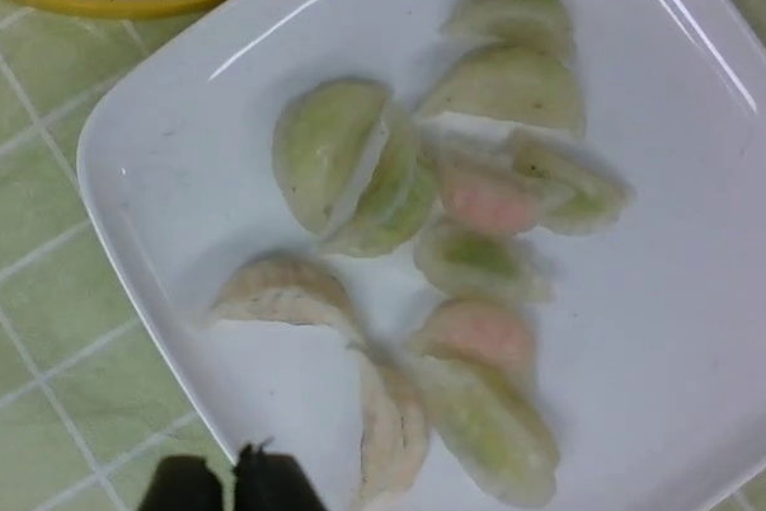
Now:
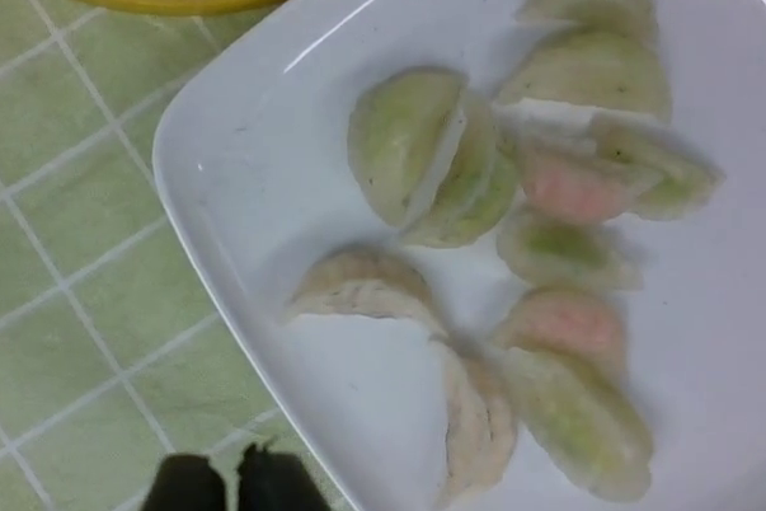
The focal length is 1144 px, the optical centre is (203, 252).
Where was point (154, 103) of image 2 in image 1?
[79, 105]
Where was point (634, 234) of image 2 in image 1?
[546, 247]
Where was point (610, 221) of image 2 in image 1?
[523, 234]
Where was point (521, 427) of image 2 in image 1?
[433, 434]
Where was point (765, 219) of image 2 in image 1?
[672, 236]
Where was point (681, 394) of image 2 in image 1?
[589, 405]
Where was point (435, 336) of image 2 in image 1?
[352, 343]
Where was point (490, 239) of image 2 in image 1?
[408, 249]
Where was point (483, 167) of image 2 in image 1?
[403, 178]
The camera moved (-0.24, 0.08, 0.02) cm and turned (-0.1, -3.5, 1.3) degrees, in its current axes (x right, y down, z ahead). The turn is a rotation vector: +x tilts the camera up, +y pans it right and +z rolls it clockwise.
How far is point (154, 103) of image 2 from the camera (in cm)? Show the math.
Same point in image 1: (79, 105)
Lens distortion: small
Corrected for the turn = (79, 105) rotated by (0.1, 3.5, -1.3) degrees = (146, 106)
Parallax in x = 146 - 154 = -8 px, too small to triangulate
Depth ≈ 42.1 cm
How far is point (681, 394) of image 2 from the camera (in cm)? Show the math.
Same point in image 1: (589, 405)
Lens distortion: small
Corrected for the turn = (589, 405) rotated by (0.1, 3.5, -1.3) degrees = (672, 397)
Parallax in x = 672 - 681 = -9 px, too small to triangulate
Depth ≈ 40.3 cm
